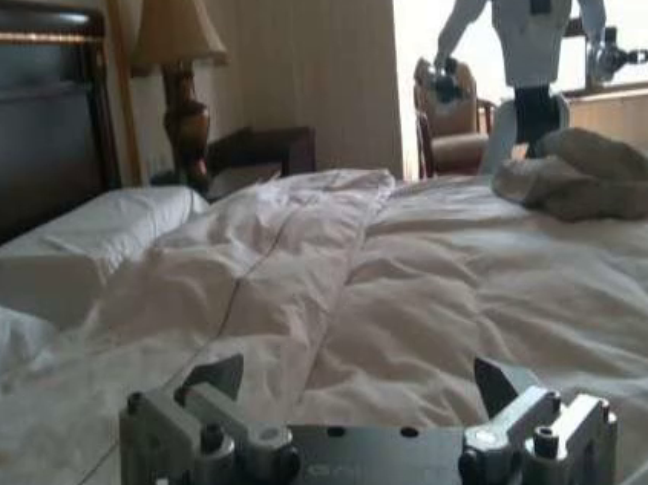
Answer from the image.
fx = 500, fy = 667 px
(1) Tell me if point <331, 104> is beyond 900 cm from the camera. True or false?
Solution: false
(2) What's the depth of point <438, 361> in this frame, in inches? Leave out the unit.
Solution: 30.1
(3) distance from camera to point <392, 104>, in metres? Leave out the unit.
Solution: 3.498
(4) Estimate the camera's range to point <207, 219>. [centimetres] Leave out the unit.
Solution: 135.4
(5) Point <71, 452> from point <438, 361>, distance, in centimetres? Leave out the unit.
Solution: 50.1
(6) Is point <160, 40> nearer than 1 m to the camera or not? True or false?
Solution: false
